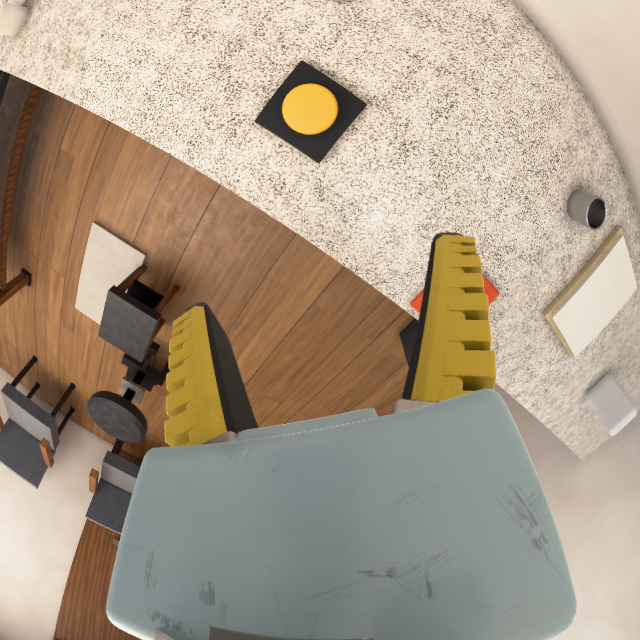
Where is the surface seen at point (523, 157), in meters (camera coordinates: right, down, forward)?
(0.329, -0.263, 0.359)

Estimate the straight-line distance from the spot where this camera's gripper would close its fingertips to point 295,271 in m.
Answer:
1.332

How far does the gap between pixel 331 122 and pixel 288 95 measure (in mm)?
65

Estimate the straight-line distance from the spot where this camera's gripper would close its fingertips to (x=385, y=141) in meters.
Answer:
0.339

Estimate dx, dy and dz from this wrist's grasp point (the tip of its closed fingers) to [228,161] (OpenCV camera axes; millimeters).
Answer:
(-132, -214, 237)

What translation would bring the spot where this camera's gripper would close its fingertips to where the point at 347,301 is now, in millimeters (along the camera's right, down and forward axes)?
(141, -82, 1403)

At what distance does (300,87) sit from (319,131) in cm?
6.5

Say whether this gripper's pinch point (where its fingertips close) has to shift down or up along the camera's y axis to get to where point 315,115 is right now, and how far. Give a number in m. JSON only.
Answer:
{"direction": "up", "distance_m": 0.242}

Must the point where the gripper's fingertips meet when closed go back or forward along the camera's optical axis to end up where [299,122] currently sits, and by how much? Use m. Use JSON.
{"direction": "forward", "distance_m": 0.180}

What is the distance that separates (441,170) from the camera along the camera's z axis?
384mm

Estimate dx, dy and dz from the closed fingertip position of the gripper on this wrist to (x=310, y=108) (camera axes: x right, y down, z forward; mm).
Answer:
(-12, -250, 170)

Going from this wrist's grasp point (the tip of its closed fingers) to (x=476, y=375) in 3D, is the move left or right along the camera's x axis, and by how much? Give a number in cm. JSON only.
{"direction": "right", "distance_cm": 3.5}

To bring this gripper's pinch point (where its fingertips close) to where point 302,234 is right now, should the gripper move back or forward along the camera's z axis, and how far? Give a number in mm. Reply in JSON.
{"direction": "forward", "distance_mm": 303}

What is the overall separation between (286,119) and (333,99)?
64 mm

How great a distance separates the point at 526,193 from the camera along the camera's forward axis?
0.392 m

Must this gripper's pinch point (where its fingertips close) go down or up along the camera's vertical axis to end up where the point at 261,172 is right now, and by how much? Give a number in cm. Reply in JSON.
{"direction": "up", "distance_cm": 19.7}

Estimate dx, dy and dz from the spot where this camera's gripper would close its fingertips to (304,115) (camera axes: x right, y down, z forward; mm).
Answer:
(-20, -242, 175)

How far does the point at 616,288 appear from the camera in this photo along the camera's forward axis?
0.454 meters

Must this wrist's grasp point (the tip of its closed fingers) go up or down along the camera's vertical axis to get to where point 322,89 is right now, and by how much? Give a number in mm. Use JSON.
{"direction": "up", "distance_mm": 271}

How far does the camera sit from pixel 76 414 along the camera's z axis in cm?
218.8
